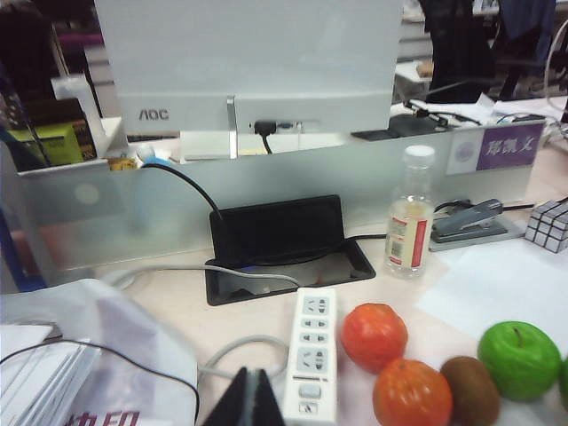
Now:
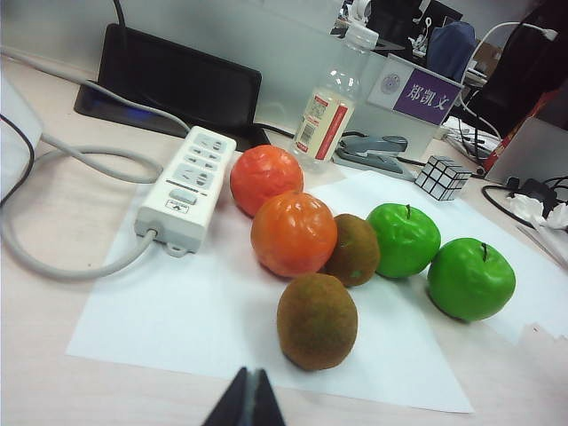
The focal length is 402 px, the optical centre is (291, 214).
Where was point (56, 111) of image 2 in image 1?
[196, 311]
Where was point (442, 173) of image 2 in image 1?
[550, 226]
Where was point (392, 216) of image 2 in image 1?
[503, 347]
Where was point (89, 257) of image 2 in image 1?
out of view
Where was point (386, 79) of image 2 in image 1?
[458, 150]
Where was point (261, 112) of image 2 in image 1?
[349, 221]
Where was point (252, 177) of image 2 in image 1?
[360, 346]
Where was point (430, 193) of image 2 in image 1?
[545, 246]
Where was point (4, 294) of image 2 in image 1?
out of view
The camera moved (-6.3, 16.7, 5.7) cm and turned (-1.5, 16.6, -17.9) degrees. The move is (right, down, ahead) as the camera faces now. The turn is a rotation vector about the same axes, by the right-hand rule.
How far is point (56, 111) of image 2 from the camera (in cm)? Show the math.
In image 1: (196, 311)
Lens distortion: small
Corrected for the turn = (196, 311) rotated by (1.5, -16.6, 17.9) degrees = (34, 254)
Parallax in y = 254 - 111 = 143 px
Pixels from centre = 254 - 214 = 40 px
Depth = (focal length * move down - pixels from centre * move ahead) / parallax = (402 * 16.7 - 40 * 5.7) / 143 = (6713.4 - 228) / 143 = 6485.4 / 143 = 45.4 cm
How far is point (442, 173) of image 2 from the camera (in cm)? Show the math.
In image 1: (550, 226)
Lens distortion: small
Corrected for the turn = (550, 226) rotated by (1.5, -16.6, 17.9) degrees = (397, 267)
Parallax in y = 267 - 173 = 94 px
Pixels from centre = 267 - 214 = 53 px
Depth = (focal length * move down - pixels from centre * move ahead) / parallax = (402 * 16.7 - 53 * 5.7) / 94 = (6713.4 - 302.1) / 94 = 6411.3 / 94 = 68.2 cm
